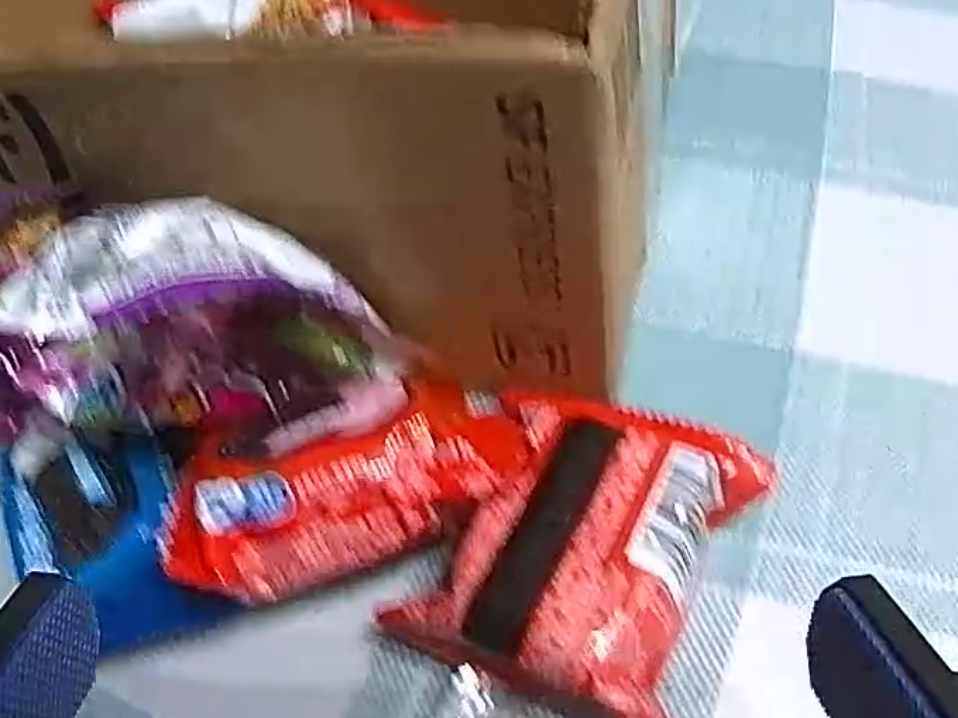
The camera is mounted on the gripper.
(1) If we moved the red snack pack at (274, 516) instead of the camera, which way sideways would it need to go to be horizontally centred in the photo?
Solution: right
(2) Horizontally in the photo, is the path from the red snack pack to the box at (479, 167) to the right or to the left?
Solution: right
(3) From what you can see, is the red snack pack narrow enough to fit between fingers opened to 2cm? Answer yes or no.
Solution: No.
